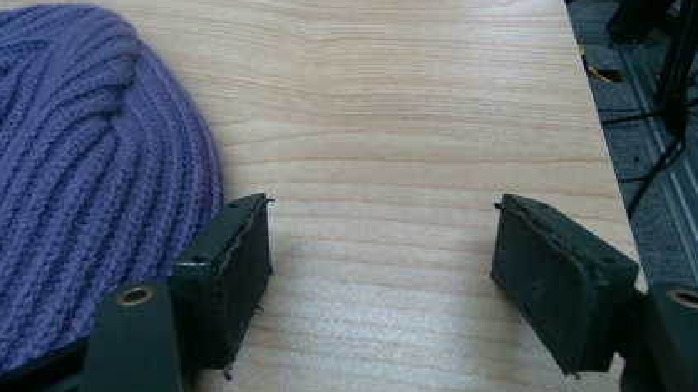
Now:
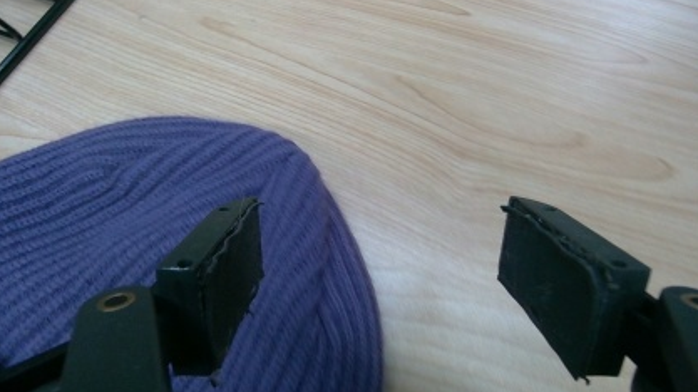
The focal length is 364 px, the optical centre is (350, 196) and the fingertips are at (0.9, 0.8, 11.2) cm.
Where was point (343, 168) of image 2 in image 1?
[181, 49]
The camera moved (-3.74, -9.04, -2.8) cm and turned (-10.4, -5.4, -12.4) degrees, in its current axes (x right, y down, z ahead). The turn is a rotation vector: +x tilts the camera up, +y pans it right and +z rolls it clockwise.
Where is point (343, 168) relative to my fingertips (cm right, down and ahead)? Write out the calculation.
In image 1: (181, 49)
Lens distortion: small
With the camera's turn undone = (181, 49) rotated by (10.4, 5.4, 12.4) degrees = (250, -60)
Shift in y = -60 - 168 = -228 px
Pixels from centre = -60 - 196 = -256 px
Depth = (focal length · move down - pixels from centre · move ahead) / shift = (364 · (-9.04) - (-256) · (-2.8)) / (-228) = (-3290.56 - 716.8) / (-228) = -4007.36 / (-228) = 17.6 cm
Right of the camera = (x - centre x) · depth / focal length = (343 - 350) · 17.6 / 364 = -0.3 cm
Down from the camera = (y - centre y) · depth / focal length = (168 - 196) · 17.6 / 364 = -1.4 cm
Offset = (right, down, depth) - fingertips = (-0.3, -1.4, 17.6) - (0.9, 0.8, 11.2) = (-1.2, -2.2, 6.4) cm
Between the fingers? no
